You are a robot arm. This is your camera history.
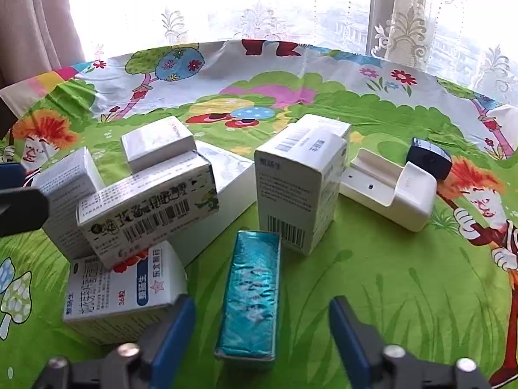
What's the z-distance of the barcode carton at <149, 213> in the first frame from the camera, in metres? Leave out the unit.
0.119
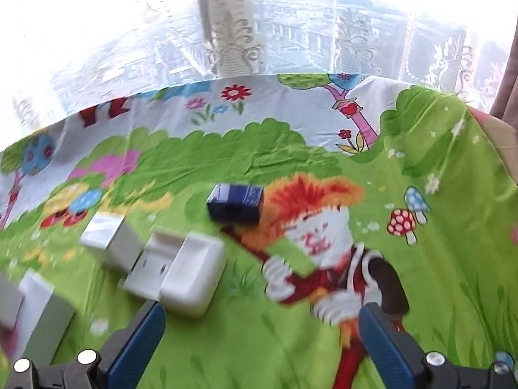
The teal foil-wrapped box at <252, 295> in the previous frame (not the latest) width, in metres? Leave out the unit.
0.026
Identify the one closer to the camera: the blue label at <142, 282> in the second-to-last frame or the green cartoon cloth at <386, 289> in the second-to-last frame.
blue label
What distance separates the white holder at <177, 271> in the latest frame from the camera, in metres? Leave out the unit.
0.187
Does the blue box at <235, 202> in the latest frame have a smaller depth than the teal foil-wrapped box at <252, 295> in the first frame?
no
